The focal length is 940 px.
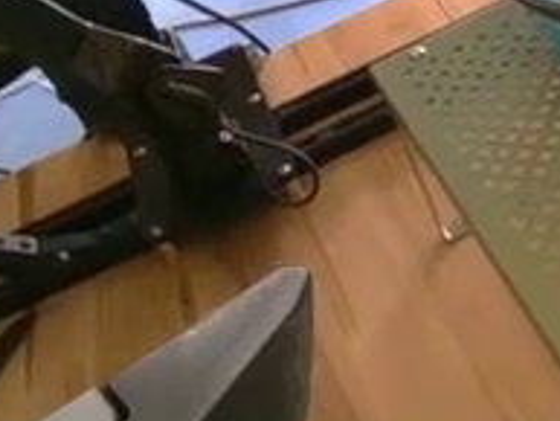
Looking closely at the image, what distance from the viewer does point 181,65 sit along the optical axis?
2.307 feet

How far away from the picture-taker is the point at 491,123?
48.4 cm

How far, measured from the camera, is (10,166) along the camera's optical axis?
3.118 feet

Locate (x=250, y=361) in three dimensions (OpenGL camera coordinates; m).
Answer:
(-0.002, -0.012, -0.081)

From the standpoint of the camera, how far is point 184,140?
0.73 m

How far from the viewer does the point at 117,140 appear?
0.88 metres

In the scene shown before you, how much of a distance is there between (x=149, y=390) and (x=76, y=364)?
0.66m

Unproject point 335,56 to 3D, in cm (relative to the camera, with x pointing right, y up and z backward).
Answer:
(5.2, 14.0, -84.7)

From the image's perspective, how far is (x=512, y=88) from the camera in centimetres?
49.7

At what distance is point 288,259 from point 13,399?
216 millimetres

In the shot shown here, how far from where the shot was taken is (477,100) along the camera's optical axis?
501 mm

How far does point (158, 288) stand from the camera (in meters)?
0.73

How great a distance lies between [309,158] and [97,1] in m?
0.36

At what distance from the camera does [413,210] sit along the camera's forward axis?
0.69 meters

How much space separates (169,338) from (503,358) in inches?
9.71

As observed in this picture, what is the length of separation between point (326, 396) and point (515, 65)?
0.24 metres

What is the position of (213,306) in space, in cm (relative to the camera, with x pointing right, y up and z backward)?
(-4.4, -6.7, -69.8)
